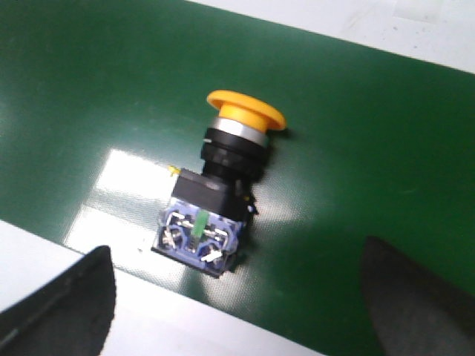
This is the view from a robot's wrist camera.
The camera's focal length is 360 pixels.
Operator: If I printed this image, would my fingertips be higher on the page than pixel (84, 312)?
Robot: yep
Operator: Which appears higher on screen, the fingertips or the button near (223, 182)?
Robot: the button near (223, 182)
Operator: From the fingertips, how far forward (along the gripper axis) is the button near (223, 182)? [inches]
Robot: 1.8 in
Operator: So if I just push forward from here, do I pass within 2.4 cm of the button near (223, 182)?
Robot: yep
